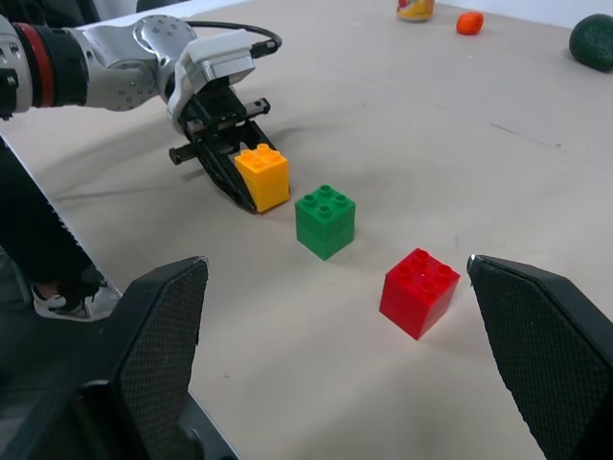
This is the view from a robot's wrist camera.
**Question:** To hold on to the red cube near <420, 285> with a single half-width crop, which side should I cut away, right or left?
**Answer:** Left

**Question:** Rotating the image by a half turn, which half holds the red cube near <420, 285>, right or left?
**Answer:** Left

